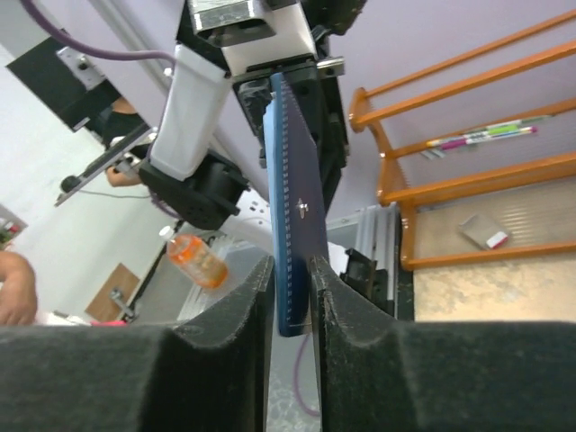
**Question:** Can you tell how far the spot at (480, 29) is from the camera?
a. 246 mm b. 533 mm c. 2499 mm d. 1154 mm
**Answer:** b. 533 mm

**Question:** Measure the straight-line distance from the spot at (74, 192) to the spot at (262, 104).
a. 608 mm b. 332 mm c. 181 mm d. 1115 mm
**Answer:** d. 1115 mm

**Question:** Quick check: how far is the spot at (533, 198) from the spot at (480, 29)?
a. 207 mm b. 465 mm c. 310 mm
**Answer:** c. 310 mm

